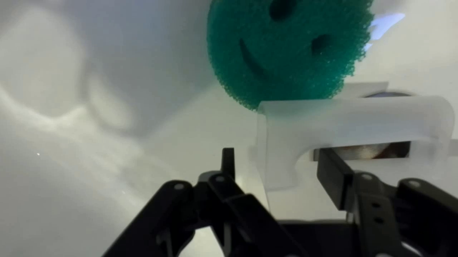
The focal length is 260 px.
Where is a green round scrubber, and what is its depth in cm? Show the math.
Position in the image: (287, 44)
Edges: (209, 54), (364, 54)
Size in the image = 364 − 209 = 155 px
Physical size ≈ 9.4 cm
Depth = focal length × physical size / size in the image = 260 × 9.4 / 155 = 15.8 cm
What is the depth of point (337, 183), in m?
0.139
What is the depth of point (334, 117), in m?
0.153
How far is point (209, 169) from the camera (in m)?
0.240
